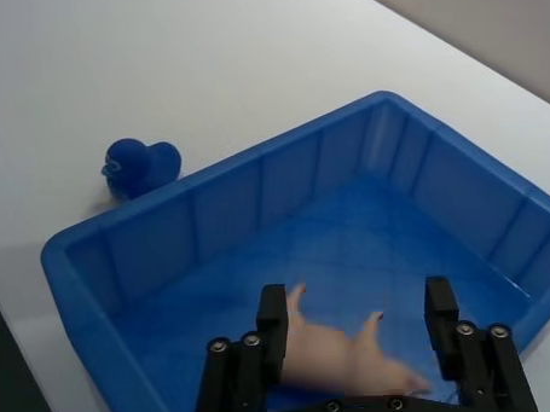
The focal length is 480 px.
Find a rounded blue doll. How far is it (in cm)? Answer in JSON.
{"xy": [139, 164], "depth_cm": 31.0}
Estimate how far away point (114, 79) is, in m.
0.428
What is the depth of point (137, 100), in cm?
41.2
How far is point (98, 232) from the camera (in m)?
0.224
